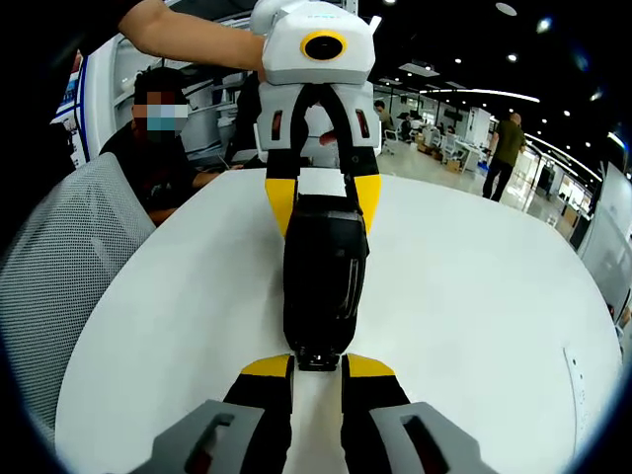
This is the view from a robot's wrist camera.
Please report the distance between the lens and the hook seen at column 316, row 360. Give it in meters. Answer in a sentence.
The z-distance from the camera to the hook seen at column 316, row 360 is 0.121 m.
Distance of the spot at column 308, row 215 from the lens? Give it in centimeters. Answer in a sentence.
The distance from the camera to the spot at column 308, row 215 is 10.8 cm.
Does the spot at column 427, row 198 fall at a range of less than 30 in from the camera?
yes
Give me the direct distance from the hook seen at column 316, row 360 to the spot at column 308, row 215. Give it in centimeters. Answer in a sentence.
The Euclidean distance from the hook seen at column 316, row 360 to the spot at column 308, row 215 measures 9.0 cm.
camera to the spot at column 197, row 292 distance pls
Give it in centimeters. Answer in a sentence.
The camera is separated from the spot at column 197, row 292 by 17.4 cm.
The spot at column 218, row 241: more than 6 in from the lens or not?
yes
